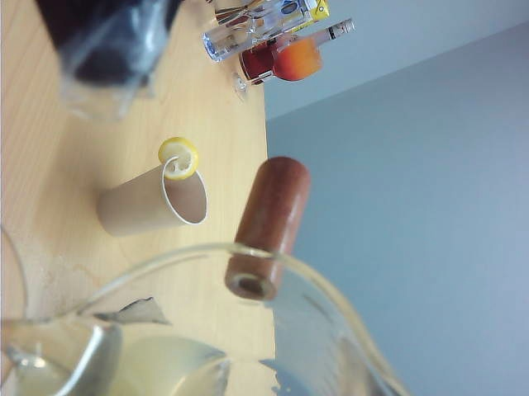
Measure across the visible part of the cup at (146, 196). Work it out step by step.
Real size ≈ 11.1 cm
Opposite edges: (97, 204), (205, 187)
Apparent size = √((205 − 97)² + (204 − 187)²) = 109 px
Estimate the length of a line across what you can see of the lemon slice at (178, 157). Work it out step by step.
Real size ≈ 4.2 cm
Opposite edges: (173, 138), (185, 177)
Apparent size = √((185 − 173)² + (177 − 138)²) = 41 px
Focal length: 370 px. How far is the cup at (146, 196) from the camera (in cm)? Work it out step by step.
Distance from the camera = focal length × real size / apparent size = 370 × 11.1 / 109 = 37.7 cm
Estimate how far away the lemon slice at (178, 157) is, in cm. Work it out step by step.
Distance from the camera = focal length × real size / apparent size = 370 × 4.2 / 41 = 37.9 cm
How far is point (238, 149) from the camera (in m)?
0.78
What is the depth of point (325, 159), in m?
2.31
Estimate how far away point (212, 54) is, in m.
0.79
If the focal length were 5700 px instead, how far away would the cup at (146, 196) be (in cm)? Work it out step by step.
Distance from the camera = focal length × real size / apparent size = 5700 × 11.1 / 109 = 580.5 cm
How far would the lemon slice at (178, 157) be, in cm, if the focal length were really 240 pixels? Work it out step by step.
Distance from the camera = focal length × real size / apparent size = 240 × 4.2 / 41 = 24.6 cm
